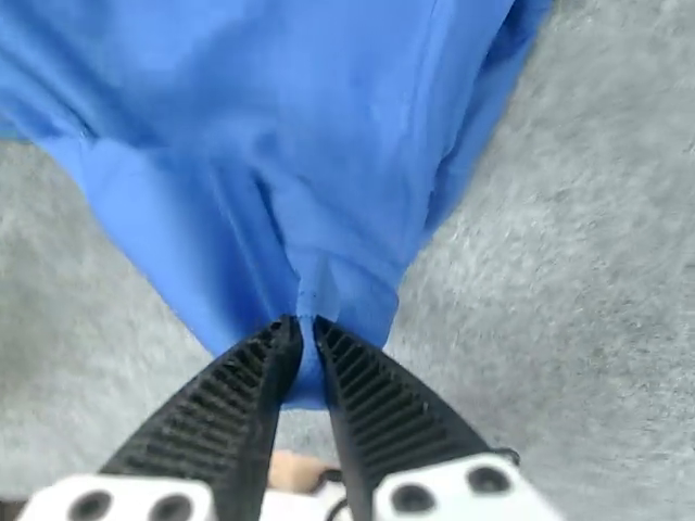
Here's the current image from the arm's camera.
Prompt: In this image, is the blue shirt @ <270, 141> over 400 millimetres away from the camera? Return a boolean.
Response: false

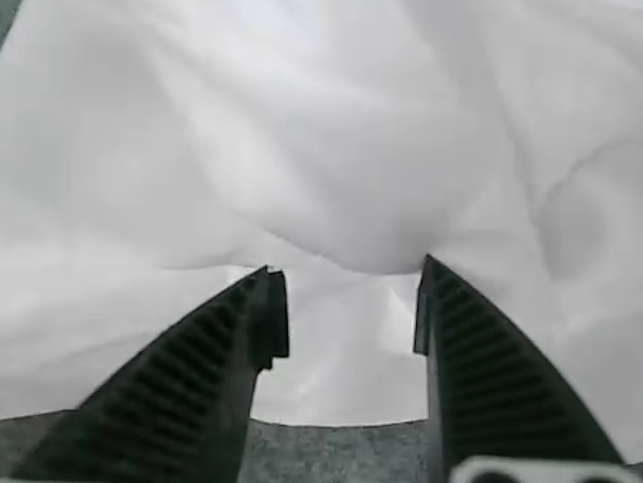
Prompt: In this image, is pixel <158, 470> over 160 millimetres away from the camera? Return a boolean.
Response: false

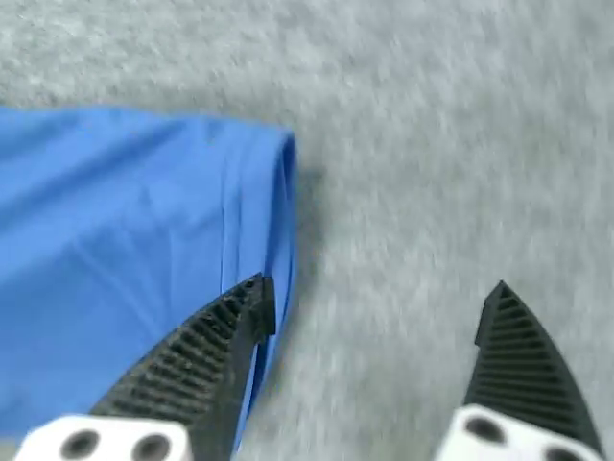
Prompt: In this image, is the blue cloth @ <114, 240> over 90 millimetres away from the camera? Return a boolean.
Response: true

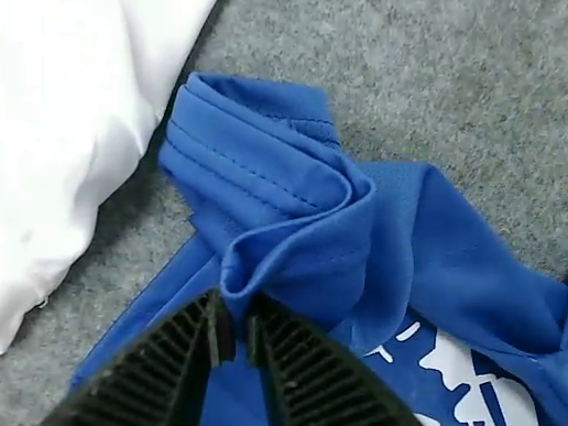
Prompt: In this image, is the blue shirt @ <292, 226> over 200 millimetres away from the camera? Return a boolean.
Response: false

